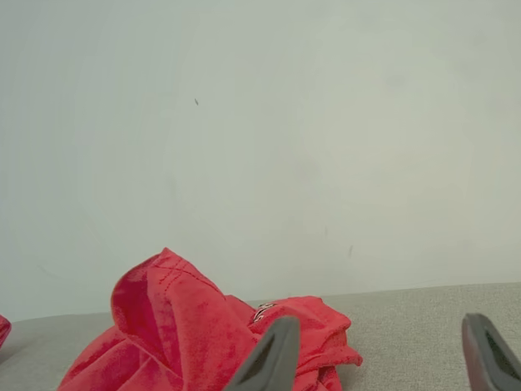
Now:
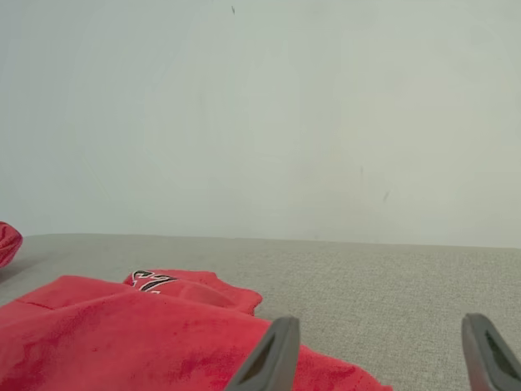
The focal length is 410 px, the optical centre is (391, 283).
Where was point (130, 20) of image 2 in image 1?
[101, 116]
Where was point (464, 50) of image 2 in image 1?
[405, 119]
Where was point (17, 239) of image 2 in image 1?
[5, 326]
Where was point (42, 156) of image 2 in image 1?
[15, 245]
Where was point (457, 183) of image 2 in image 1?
[413, 232]
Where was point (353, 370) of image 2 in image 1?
out of view
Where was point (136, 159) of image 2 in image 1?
[110, 239]
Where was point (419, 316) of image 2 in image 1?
[391, 352]
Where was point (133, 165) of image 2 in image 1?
[108, 245]
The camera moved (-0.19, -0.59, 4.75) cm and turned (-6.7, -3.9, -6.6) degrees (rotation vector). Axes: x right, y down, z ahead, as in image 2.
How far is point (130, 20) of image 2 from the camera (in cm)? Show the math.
In image 1: (101, 116)
Lens distortion: too large to triangulate
Depth by eye ~ 55.0 cm
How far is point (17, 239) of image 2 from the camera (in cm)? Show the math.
In image 1: (5, 326)
Lens distortion: too large to triangulate
Depth by eye ~ 41.4 cm
